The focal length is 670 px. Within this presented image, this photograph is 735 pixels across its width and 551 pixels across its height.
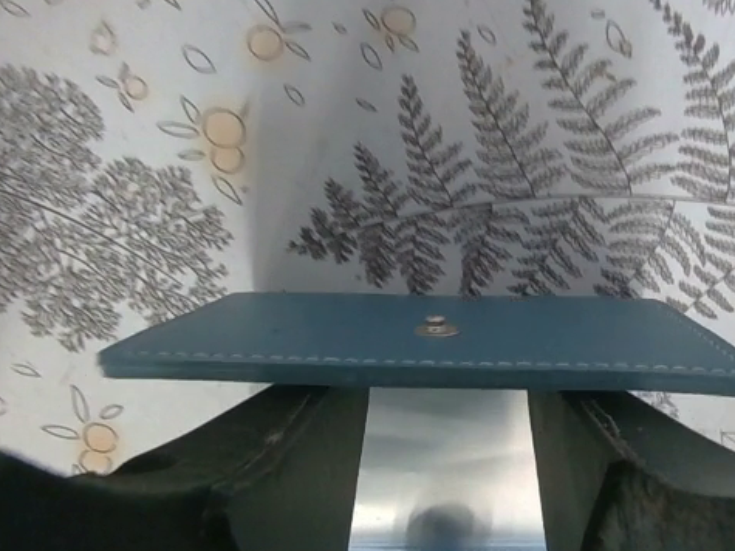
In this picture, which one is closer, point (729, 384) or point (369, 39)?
point (729, 384)

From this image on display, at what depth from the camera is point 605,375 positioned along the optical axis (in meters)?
0.100

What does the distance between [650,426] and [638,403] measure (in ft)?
0.037

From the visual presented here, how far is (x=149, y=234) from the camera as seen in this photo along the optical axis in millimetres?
185

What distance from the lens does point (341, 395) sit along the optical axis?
4.70 inches

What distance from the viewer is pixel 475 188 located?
0.557ft

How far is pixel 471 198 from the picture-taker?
17.1 centimetres

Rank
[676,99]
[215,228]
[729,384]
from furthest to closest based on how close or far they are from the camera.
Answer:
1. [215,228]
2. [676,99]
3. [729,384]

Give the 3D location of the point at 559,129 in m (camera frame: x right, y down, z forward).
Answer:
(0.049, -0.037, 0.164)

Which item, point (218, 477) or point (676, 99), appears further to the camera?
point (676, 99)

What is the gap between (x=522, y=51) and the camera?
0.161 metres

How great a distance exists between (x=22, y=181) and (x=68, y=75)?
1.23 inches

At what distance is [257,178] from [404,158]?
3.9 cm

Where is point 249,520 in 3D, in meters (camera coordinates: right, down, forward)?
(-0.011, 0.024, 0.067)

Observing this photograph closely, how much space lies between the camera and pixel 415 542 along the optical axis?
0.195 meters

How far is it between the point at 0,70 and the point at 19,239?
0.143 ft

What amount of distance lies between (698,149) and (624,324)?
5.8cm

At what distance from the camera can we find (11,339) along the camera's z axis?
19.8 centimetres

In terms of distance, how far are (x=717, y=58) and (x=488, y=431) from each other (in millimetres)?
114

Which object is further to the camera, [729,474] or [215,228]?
[215,228]

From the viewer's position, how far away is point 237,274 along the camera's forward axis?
0.605 feet

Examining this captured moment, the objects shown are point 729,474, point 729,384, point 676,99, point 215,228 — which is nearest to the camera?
point 729,474

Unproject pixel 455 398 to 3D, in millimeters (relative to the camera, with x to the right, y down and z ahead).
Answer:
(25, 34, 183)
